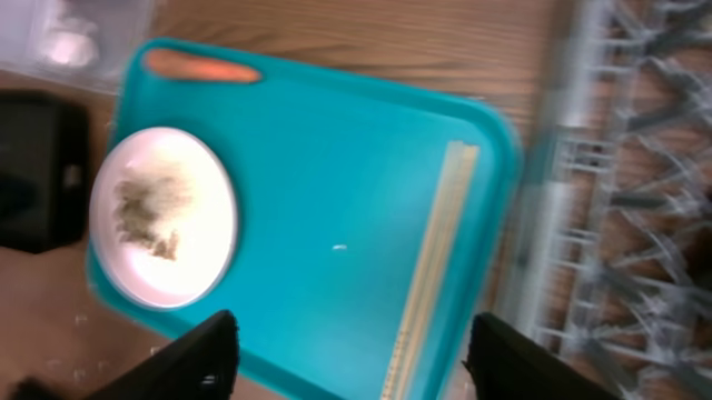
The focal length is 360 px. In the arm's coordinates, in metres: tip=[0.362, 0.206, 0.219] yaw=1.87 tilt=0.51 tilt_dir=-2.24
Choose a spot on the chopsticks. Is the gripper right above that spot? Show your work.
Chopsticks: at (435, 267)
Where the gripper would land: (432, 235)
Offset right in the picture ≈ 0.002 m
Offset up in the picture ≈ -0.026 m
Picture right, in the arm's axes = (cos(yaw), sin(yaw)) = (cos(1.87), sin(1.87)) = (-0.295, 0.956)
Picture up, in the arm's axes = (-sin(yaw), cos(yaw)) = (-0.956, -0.295)
Move = offset right · picture right + offset up · picture up = 0.002 · (-0.295, 0.956) + (-0.026) · (-0.956, -0.295) = (0.024, 0.010) m
Target = tip + move = (0.362, 0.206) + (0.024, 0.010) = (0.386, 0.216) m
Length of the move = √(0.024² + 0.010²) = 0.026 m
Lined up (within 0.02 m)? 0.026 ≥ 0.02, so no
